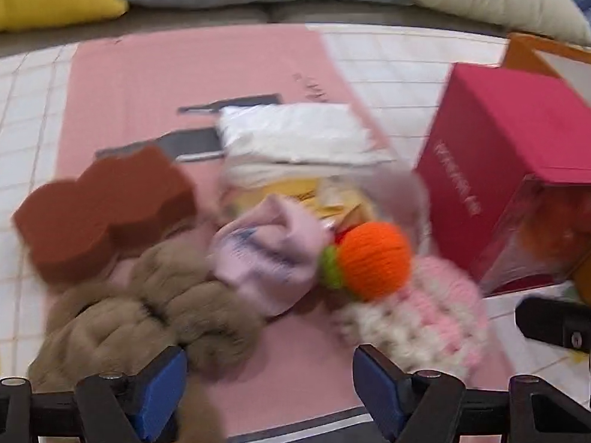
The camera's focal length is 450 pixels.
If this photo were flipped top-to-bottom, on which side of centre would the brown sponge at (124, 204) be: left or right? left
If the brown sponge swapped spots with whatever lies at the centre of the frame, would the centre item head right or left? left
